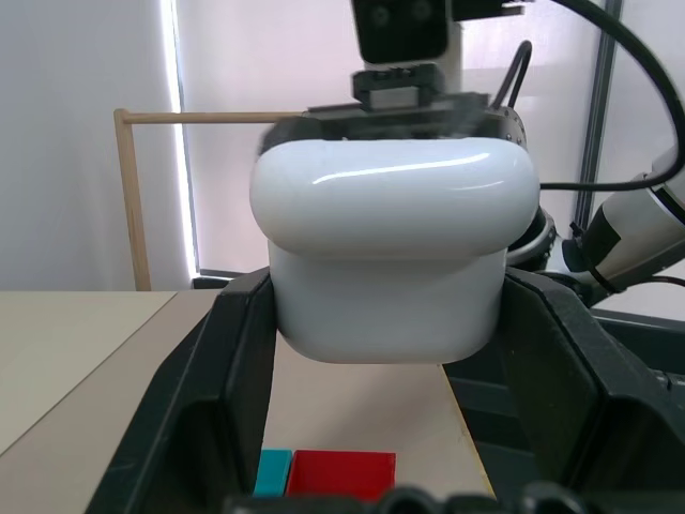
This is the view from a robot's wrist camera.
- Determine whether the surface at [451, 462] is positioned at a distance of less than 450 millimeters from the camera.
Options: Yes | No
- Yes
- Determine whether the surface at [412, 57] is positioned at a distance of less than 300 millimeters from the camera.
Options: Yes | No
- Yes
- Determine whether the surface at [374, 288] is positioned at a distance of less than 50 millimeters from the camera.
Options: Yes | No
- No
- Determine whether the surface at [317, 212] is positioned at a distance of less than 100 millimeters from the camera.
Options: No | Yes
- Yes
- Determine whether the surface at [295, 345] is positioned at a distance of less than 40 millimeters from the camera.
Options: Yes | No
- No
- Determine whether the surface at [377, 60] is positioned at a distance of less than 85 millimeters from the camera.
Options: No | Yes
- No
